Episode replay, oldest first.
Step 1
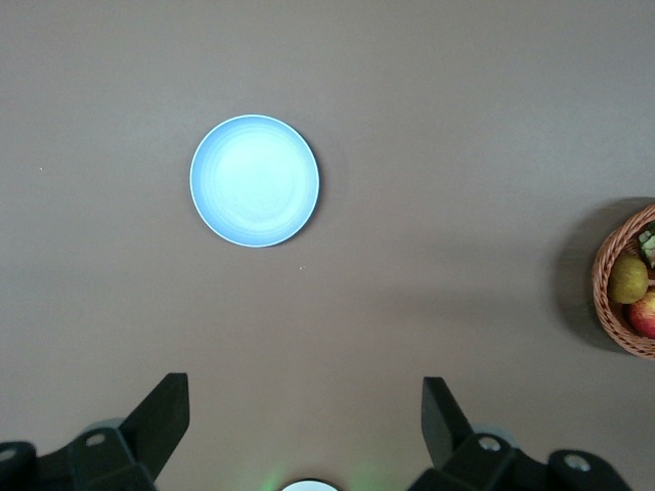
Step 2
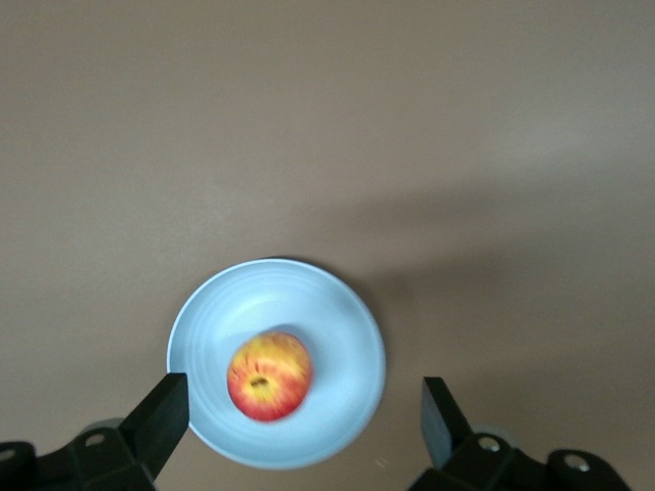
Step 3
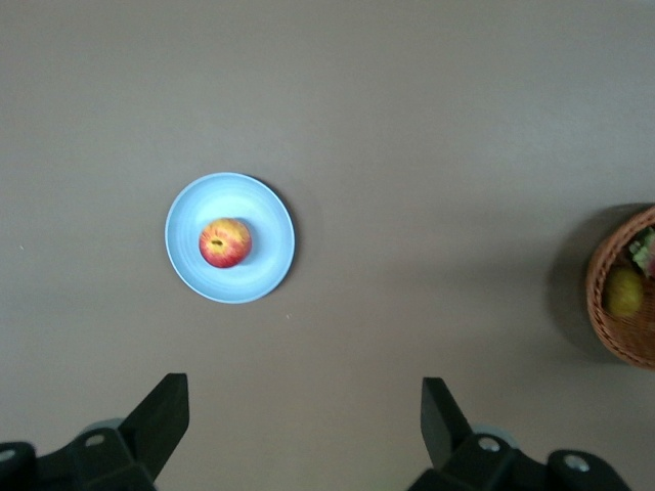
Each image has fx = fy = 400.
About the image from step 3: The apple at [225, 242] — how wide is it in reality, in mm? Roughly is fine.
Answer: approx. 74 mm
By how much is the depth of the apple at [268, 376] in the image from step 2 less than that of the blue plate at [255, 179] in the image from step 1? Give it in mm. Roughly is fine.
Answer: 294 mm
